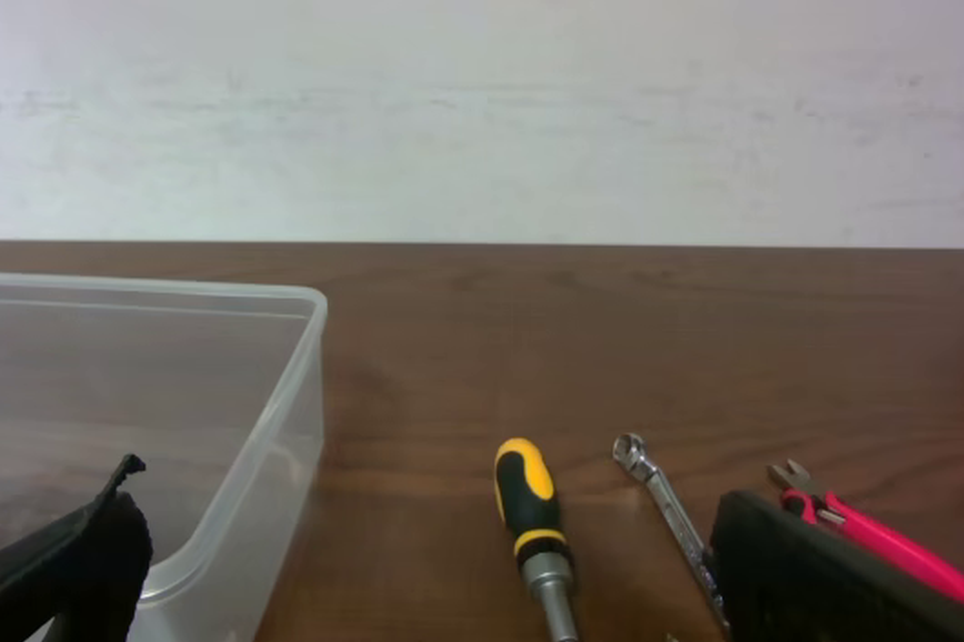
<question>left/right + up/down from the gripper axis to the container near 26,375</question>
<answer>23.0cm left / 9.5cm down</answer>
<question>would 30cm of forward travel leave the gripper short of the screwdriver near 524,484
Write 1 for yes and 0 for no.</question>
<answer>0</answer>
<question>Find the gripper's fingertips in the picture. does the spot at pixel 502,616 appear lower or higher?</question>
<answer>lower</answer>
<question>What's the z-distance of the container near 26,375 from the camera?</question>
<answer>33.6cm</answer>
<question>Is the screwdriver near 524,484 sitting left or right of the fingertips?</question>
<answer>right</answer>
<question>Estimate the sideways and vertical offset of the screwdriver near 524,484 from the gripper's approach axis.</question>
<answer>4.8cm right / 12.0cm down</answer>
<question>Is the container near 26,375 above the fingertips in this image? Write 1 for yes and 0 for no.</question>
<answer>1</answer>
